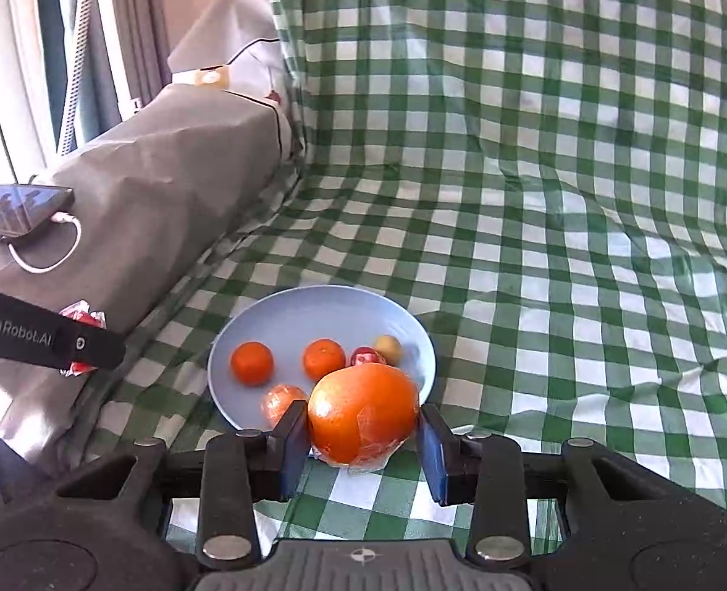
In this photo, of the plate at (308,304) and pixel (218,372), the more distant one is the plate at (308,304).
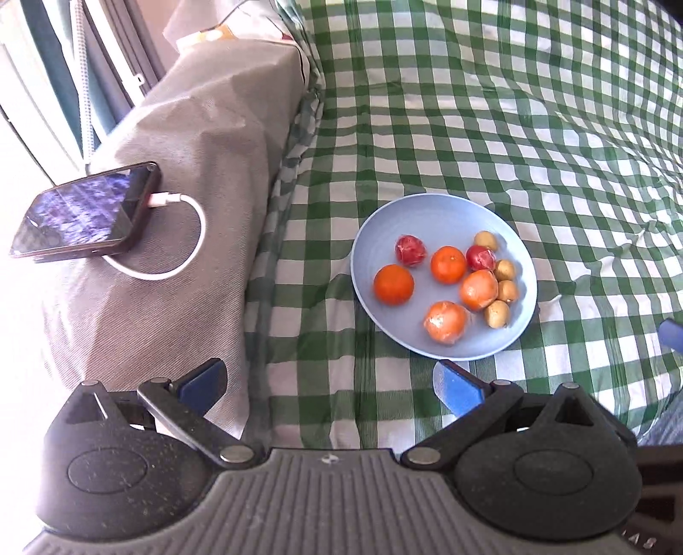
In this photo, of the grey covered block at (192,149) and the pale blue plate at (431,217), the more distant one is the pale blue plate.
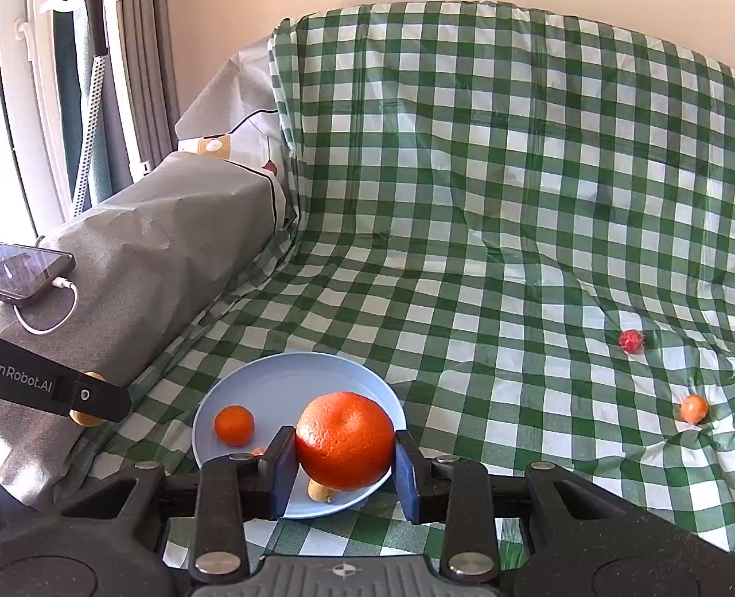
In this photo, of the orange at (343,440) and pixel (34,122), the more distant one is pixel (34,122).
